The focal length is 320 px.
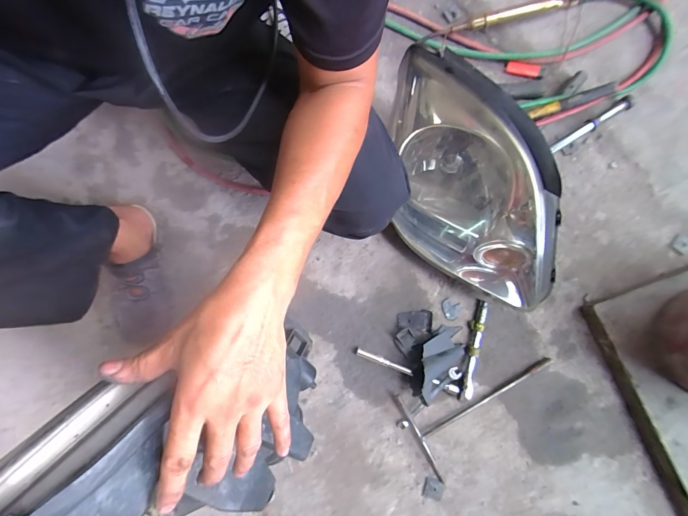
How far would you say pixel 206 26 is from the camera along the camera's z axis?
251 mm

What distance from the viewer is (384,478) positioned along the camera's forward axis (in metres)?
0.59

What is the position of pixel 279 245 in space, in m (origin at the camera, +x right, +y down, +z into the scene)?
(-0.054, -0.010, 0.266)

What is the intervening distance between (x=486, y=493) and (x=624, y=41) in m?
0.91

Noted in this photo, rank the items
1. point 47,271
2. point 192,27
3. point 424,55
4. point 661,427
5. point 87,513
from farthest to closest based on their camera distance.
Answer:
point 661,427
point 424,55
point 47,271
point 192,27
point 87,513

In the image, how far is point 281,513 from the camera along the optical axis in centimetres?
57.7

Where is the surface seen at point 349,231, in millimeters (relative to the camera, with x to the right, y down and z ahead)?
(7, -37, 440)

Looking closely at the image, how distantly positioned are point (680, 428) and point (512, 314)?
1.127 ft

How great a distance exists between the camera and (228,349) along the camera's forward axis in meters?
0.24

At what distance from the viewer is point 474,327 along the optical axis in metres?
0.62

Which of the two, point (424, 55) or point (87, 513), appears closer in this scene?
point (87, 513)

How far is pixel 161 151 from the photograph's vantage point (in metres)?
0.67

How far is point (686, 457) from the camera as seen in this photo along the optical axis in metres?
0.57

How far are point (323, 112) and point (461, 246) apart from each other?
14.34 inches

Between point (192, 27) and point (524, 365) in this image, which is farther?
point (524, 365)

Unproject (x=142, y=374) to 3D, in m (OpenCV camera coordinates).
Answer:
(-0.156, 0.090, 0.248)

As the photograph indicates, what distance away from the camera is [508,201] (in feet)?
1.70

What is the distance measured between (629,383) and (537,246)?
0.37m

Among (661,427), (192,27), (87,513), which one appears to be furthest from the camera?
(661,427)

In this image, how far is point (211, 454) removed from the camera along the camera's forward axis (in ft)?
0.80

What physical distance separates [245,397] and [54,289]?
15.97 inches

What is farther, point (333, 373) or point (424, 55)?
point (333, 373)

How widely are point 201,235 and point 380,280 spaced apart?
1.211 ft
